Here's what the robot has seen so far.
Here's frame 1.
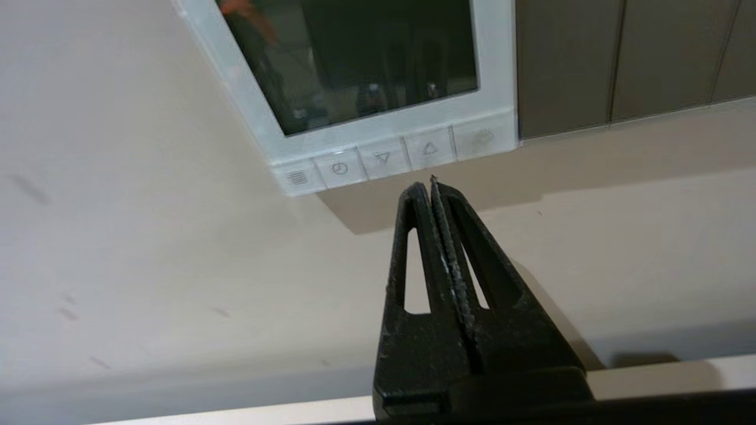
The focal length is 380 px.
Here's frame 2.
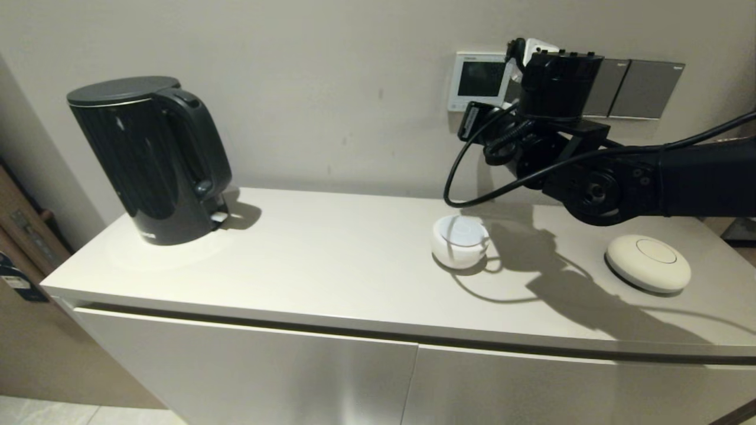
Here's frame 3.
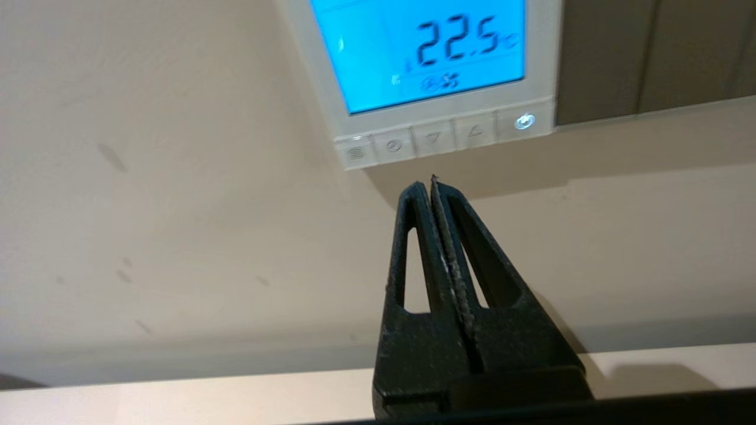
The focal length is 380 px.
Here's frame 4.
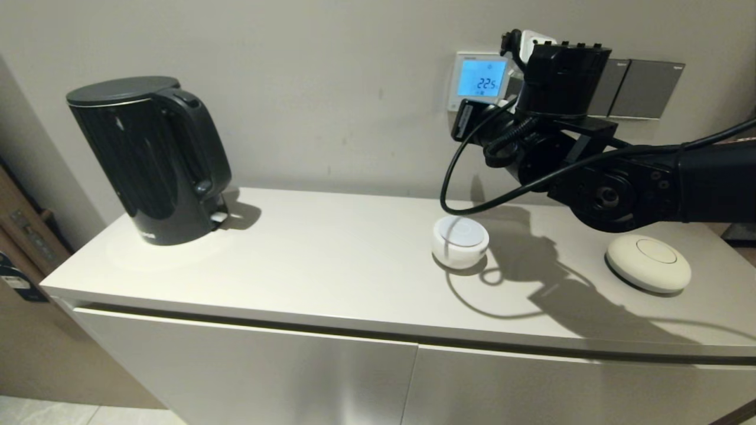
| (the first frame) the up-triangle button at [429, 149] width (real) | 1.5 cm. |
